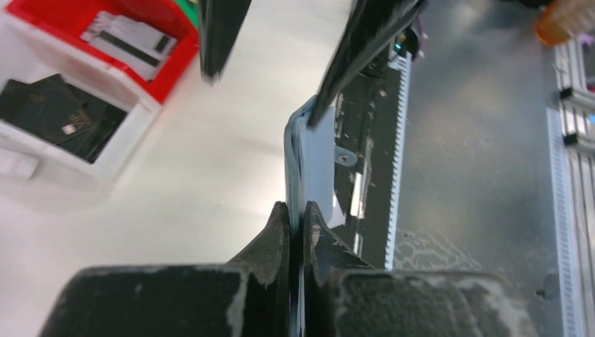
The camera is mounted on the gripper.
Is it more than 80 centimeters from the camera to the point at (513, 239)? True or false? False
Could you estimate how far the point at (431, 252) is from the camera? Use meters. 0.484 meters
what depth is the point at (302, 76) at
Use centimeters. 50.7 centimeters
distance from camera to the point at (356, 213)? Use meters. 0.468 meters
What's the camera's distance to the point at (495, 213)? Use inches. 21.2 inches
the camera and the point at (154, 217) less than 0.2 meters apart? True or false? False
